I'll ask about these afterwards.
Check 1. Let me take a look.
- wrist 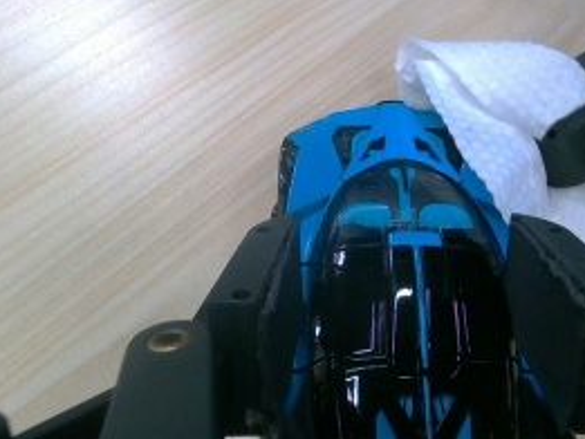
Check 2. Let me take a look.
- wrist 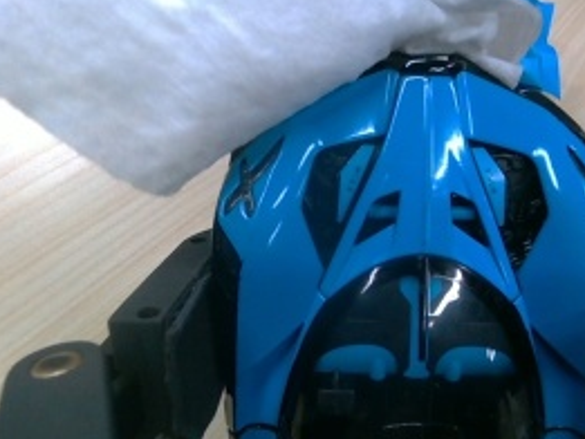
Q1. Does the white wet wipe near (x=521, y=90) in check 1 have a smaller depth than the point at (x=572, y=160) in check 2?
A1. No

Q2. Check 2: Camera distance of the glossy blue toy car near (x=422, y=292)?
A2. ~6.7 centimetres

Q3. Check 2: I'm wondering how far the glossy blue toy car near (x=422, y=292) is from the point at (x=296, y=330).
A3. ~1.9 centimetres

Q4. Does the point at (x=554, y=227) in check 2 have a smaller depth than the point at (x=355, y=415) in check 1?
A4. Yes

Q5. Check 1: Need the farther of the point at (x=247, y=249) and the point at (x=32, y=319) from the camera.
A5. The point at (x=32, y=319)

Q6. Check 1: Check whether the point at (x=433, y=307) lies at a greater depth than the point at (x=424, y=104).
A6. No

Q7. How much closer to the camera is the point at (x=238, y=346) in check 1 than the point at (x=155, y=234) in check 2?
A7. 15.1 centimetres

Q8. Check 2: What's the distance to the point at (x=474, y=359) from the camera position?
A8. ~6.6 centimetres

